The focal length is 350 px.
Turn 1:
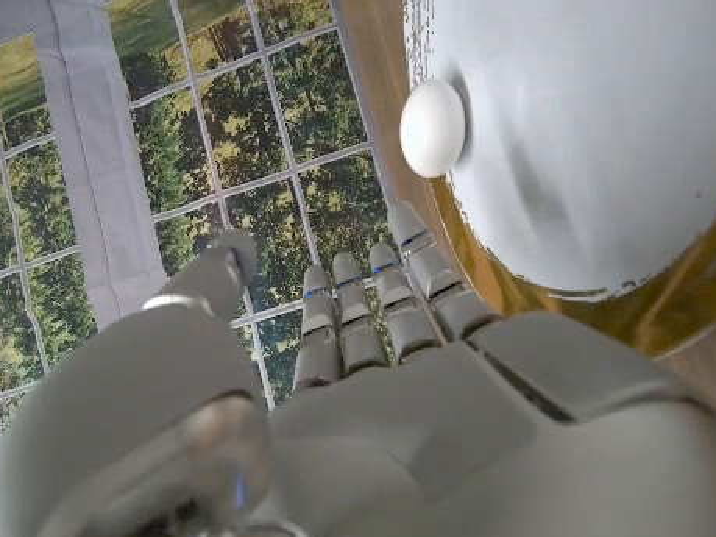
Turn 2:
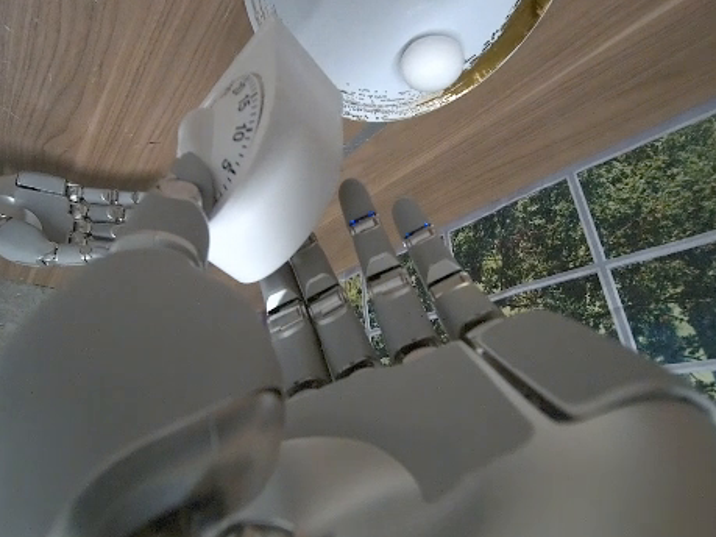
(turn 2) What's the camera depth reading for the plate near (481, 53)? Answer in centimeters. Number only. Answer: 34.3
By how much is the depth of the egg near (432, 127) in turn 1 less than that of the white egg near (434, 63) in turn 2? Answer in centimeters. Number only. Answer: 9.5
